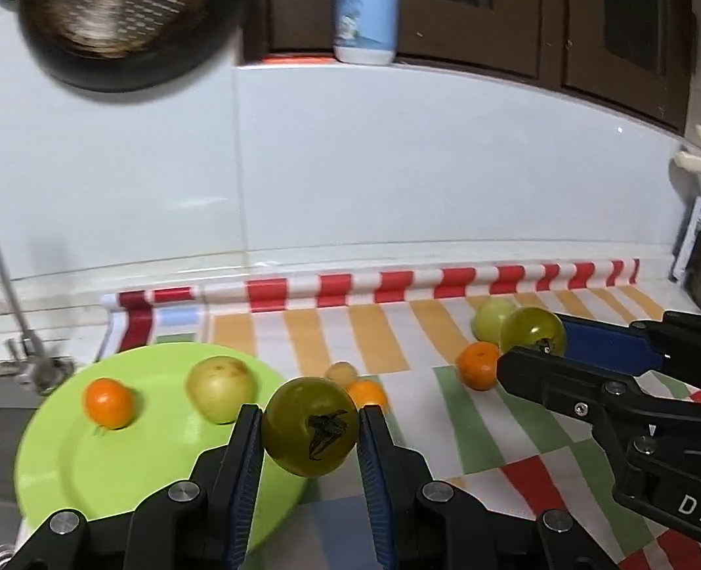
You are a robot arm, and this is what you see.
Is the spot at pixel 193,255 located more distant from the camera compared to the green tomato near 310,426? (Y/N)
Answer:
Y.
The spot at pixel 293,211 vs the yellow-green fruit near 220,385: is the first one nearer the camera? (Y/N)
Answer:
N.
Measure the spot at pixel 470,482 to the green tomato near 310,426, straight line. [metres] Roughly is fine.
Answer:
0.20 m.
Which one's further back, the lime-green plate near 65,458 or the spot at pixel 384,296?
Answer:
The spot at pixel 384,296.
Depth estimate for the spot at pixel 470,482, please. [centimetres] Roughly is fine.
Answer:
25 cm.
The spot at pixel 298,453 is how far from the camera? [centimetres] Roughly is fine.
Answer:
10 cm.
